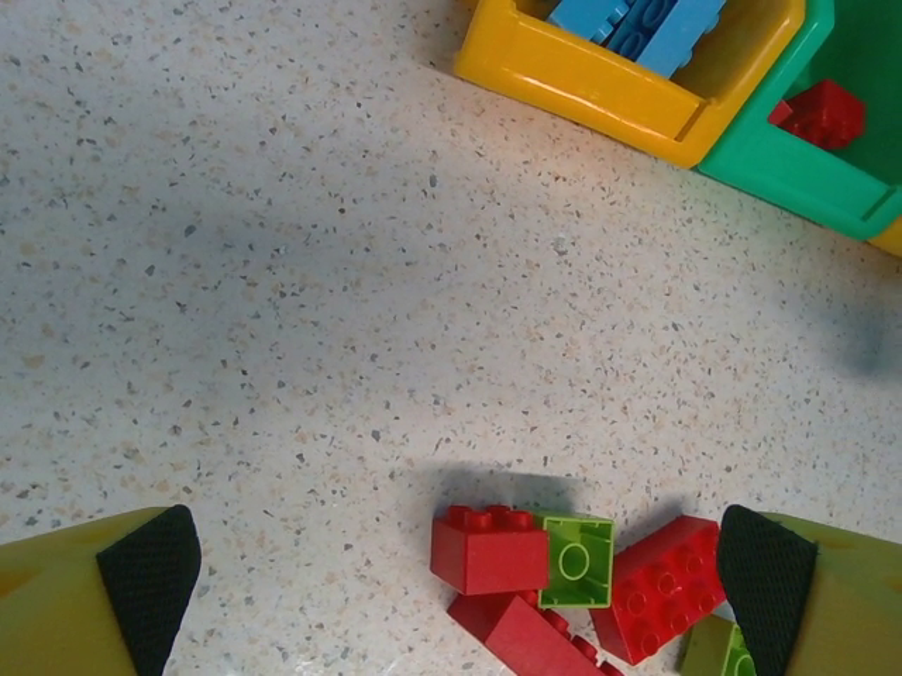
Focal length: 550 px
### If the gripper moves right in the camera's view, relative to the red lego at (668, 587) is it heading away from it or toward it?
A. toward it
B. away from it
A

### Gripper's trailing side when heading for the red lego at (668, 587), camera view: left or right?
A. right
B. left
B

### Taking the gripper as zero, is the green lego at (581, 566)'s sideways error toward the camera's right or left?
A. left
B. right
B

